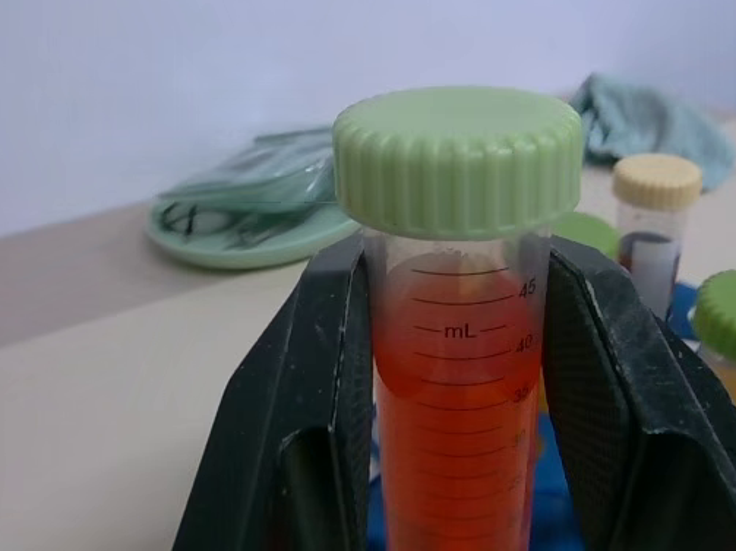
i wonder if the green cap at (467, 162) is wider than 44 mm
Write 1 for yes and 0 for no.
0
